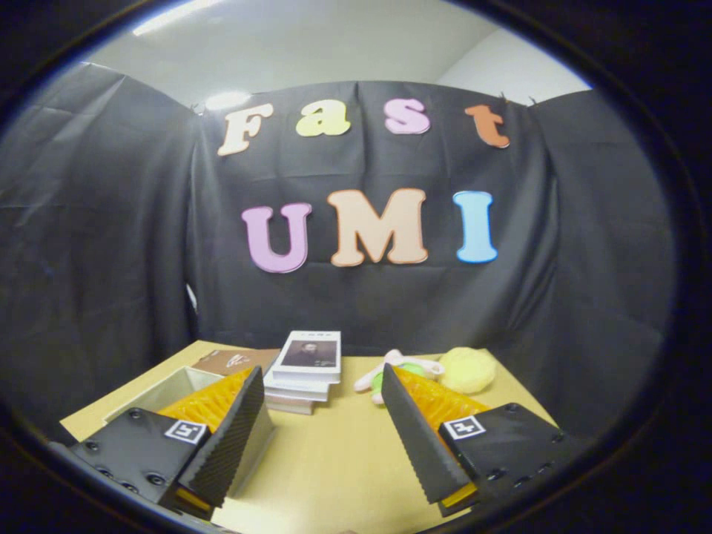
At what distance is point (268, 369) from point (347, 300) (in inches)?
18.50

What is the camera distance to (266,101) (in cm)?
87.1

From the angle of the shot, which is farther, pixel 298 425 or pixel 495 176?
pixel 495 176

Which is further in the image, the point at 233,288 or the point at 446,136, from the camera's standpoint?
the point at 233,288

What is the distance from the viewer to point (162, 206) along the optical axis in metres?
0.78

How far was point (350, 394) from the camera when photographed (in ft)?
1.84

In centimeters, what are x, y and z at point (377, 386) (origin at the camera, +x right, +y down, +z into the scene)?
(6.3, 33.6, 53.6)

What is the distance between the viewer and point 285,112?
873 millimetres

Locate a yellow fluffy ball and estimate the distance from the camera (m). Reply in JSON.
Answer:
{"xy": [467, 369], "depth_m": 0.534}

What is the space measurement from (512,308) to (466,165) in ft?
2.25

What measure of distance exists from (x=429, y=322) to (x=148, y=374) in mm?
1092

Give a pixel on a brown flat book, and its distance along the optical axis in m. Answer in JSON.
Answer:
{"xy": [231, 361], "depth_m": 0.616}

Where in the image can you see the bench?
(335, 460)

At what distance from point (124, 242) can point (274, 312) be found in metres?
0.73

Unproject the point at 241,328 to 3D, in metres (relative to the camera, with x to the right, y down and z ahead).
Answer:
(-0.536, 0.332, 1.025)

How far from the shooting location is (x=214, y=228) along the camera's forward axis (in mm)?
976

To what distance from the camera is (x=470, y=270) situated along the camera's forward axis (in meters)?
0.88

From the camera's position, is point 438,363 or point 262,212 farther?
point 262,212

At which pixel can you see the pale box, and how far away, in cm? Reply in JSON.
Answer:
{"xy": [183, 386], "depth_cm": 36.3}

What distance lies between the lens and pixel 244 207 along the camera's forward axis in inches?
37.71

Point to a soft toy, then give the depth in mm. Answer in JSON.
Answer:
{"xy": [398, 359], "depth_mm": 580}

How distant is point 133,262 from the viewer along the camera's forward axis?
2.089ft
